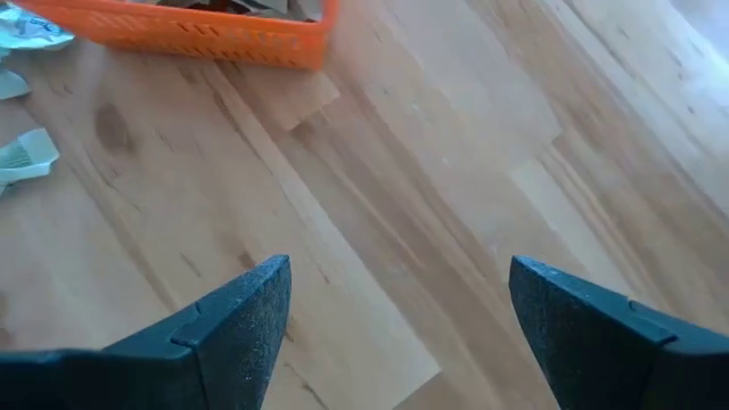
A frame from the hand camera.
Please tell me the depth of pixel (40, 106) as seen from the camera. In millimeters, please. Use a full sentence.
From where the picture was taken, pixel (40, 106) is about 203 mm away.
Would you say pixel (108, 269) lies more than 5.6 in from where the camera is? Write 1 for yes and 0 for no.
1
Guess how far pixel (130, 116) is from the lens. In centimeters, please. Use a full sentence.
The camera sees pixel (130, 116) at a depth of 20.1 cm.
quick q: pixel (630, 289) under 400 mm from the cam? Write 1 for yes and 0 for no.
1
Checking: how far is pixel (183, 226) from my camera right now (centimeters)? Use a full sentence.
Seen from the camera, pixel (183, 226) lies at a depth of 19.3 cm.
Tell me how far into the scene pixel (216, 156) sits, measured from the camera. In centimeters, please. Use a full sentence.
Measured from the camera, pixel (216, 156) is 19.8 cm away.
